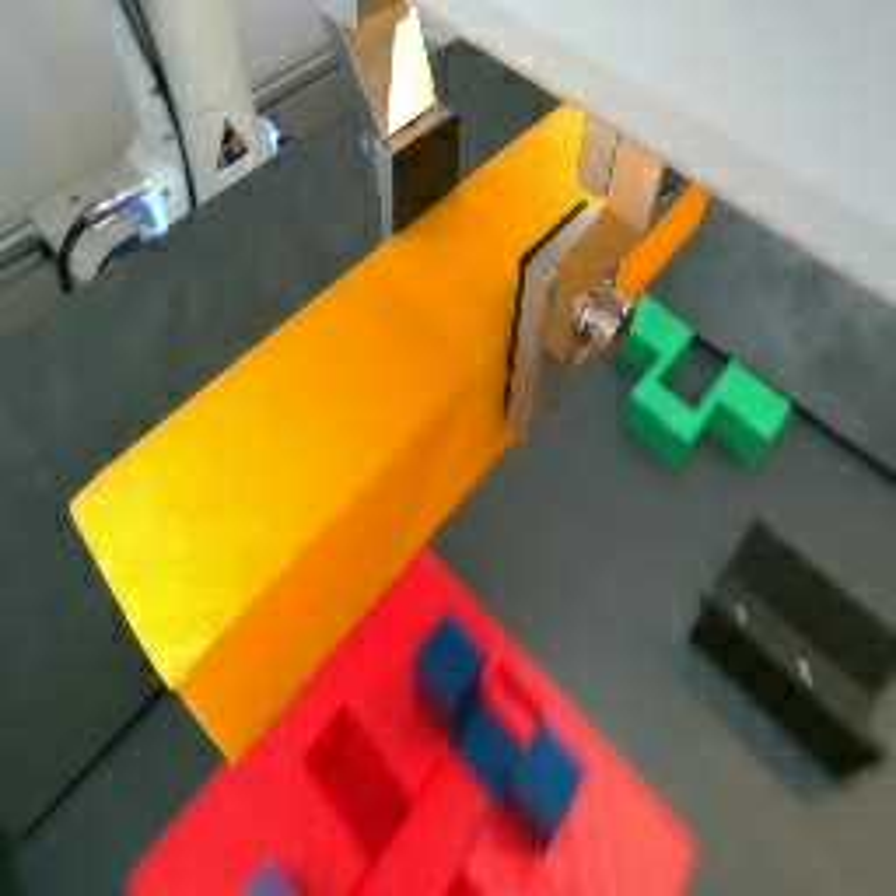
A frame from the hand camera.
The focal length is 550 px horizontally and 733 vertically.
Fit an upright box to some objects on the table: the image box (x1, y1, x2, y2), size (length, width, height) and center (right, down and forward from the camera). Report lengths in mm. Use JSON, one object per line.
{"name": "green puzzle piece", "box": [620, 294, 791, 466], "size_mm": [155, 104, 29], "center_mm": [224, -33, 523]}

